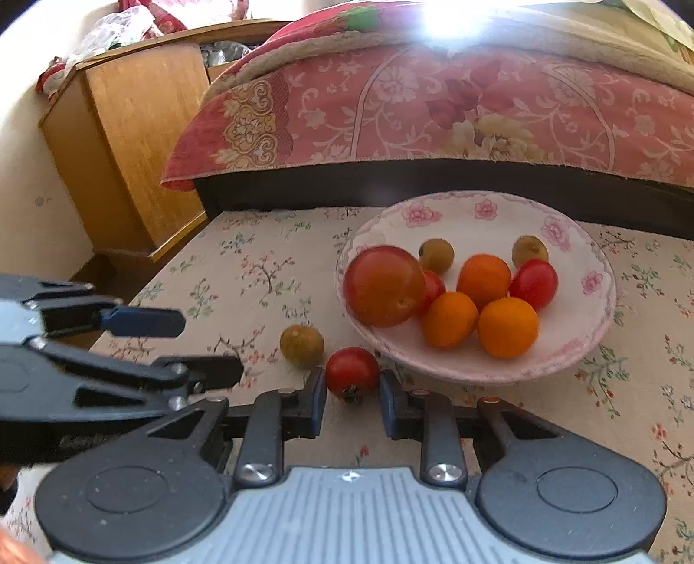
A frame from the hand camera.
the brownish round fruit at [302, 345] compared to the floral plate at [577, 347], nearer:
the floral plate
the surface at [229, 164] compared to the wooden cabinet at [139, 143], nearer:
the surface at [229, 164]
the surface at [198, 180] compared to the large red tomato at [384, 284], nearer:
the large red tomato at [384, 284]
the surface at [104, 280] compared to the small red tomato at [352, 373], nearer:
the small red tomato at [352, 373]
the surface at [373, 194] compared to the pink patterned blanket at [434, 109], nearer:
the pink patterned blanket at [434, 109]
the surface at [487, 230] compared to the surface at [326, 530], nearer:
the surface at [326, 530]
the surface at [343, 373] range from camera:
136 mm
